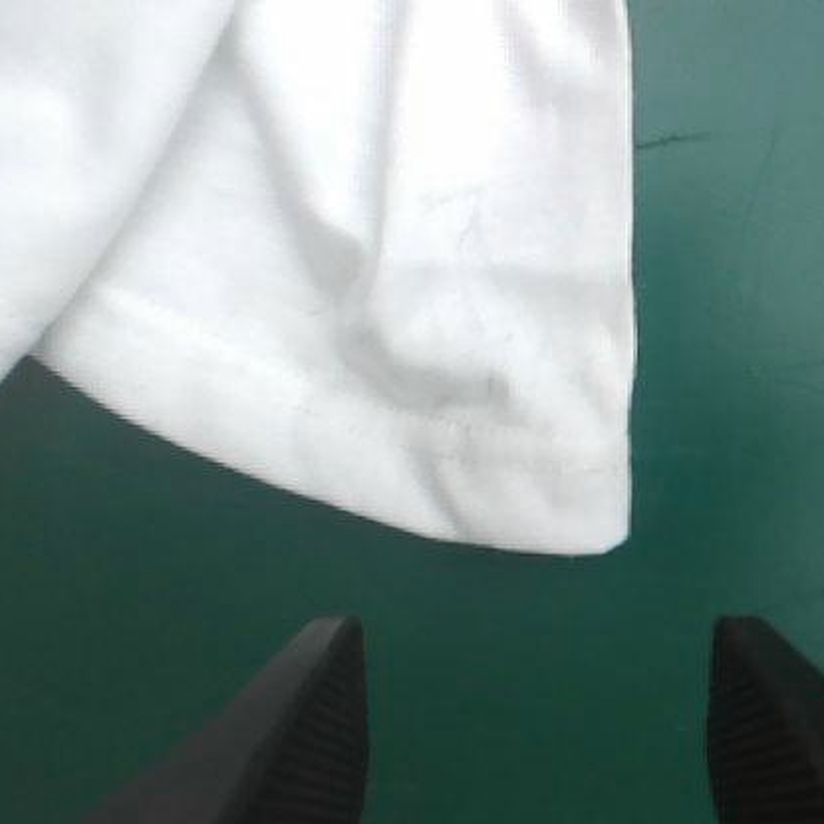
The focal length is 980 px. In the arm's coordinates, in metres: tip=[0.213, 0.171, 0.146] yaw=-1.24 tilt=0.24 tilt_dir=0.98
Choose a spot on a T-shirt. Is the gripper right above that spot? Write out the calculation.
T-shirt: pixel (340, 261)
Going straight down, the gripper lands at: (572, 548)
Error right in the image ≈ -0.043 m
Error up in the image ≈ 0.052 m
Image right, in the arm's axes = (cos(yaw), sin(yaw)) = (cos(-1.24), sin(-1.24)) = (0.325, -0.946)
Image up, in the arm's axes = (-sin(yaw), cos(yaw)) = (0.946, 0.325)
Move = error right × image right + error up × image up = -0.043 × (0.325, -0.946) + 0.052 × (0.946, 0.325) = (0.035, 0.058) m
New position = tip + move = (0.213, 0.171) + (0.035, 0.058) = (0.248, 0.229) m
Distance to move = √(0.035² + 0.058²) = 0.068 m
Lined up (within 0.02 m)? 0.068 ≥ 0.02, so no
